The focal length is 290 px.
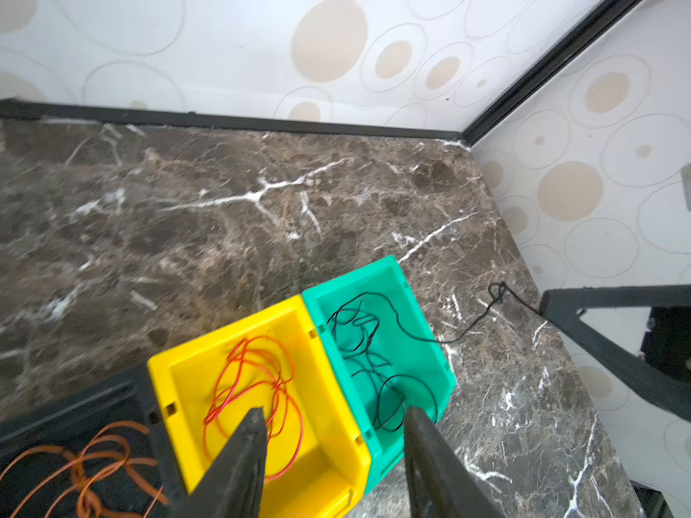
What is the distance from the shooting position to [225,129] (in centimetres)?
38.0

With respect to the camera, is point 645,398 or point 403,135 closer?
point 645,398

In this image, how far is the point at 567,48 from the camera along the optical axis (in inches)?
20.39

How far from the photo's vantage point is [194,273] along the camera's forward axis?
0.964ft

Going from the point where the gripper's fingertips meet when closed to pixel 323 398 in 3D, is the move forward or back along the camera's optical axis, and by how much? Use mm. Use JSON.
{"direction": "forward", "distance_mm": 157}

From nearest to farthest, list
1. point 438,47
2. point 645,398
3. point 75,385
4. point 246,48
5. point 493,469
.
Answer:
point 645,398
point 75,385
point 246,48
point 493,469
point 438,47

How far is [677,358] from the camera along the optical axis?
160 millimetres

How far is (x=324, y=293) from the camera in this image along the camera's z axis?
0.27 m

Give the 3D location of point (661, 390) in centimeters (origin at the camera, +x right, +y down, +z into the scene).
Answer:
(15.7, 6.1, 15.0)

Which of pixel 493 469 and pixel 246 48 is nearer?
pixel 246 48

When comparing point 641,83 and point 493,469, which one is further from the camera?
point 641,83

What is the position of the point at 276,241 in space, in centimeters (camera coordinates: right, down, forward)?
(-8.4, -2.0, 35.0)

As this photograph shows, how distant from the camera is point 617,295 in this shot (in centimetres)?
16.5

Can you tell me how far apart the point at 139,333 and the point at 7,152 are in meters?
0.20

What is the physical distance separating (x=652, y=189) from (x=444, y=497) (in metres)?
0.65

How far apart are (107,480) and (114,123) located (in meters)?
0.32

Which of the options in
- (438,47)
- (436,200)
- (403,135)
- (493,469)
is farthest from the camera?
(403,135)

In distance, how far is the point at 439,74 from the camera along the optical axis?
49.6 centimetres

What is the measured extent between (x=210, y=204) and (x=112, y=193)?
9.1 cm

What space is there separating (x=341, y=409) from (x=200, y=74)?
1.255 feet

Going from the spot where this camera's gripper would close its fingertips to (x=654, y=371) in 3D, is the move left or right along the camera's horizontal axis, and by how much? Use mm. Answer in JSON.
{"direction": "right", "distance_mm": 163}

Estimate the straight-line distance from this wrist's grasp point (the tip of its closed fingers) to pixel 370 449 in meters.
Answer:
0.17

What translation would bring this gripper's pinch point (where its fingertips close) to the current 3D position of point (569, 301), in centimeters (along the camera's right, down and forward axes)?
(13.3, -2.8, 7.9)

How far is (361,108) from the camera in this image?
0.50 meters

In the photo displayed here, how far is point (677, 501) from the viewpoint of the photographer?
520 millimetres

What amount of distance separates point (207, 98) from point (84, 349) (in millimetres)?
305

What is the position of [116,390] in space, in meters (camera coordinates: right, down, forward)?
(-0.144, 0.077, 0.177)
